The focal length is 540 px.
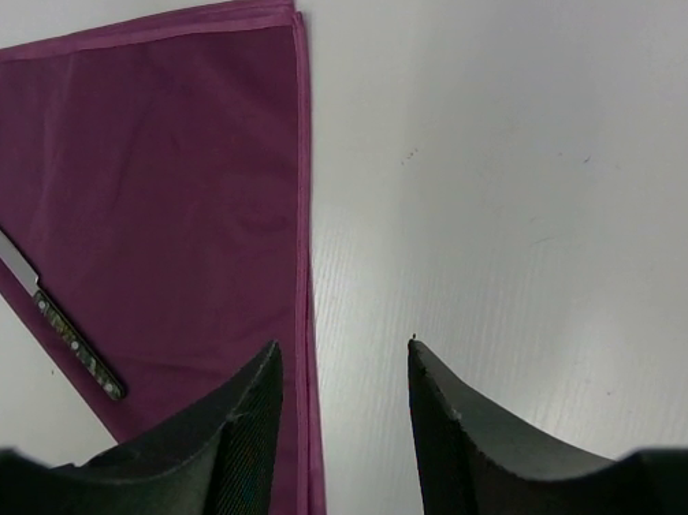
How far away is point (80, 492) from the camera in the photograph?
0.043 meters

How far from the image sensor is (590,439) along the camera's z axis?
319 millimetres

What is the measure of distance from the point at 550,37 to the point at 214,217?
25.0 centimetres

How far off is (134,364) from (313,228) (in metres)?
0.183

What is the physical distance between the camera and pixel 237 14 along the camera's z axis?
37.7 cm

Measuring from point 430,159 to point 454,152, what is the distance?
0.052ft

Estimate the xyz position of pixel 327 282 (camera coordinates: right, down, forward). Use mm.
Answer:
(-11, 17, 367)

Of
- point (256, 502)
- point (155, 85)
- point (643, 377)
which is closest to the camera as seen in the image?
point (256, 502)

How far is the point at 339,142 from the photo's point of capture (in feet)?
1.179

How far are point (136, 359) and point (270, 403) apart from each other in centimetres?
33.4

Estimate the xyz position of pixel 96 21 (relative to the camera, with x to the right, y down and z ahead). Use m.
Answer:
(-0.191, -0.183, 0.416)

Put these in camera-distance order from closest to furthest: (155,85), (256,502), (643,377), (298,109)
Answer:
1. (256,502)
2. (643,377)
3. (298,109)
4. (155,85)

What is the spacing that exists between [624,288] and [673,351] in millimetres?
45

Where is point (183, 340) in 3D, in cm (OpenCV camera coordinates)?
(-12.0, 6.3, 40.2)

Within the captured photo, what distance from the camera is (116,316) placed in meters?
0.420

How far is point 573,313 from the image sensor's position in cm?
31.9

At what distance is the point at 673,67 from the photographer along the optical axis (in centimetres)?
29.7

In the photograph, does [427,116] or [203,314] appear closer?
[427,116]

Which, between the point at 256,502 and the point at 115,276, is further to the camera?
the point at 115,276

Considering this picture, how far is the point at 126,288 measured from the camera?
41.6cm

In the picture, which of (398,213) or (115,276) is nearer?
(398,213)

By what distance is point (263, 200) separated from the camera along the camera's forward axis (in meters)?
0.377

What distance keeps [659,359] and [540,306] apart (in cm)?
7.3
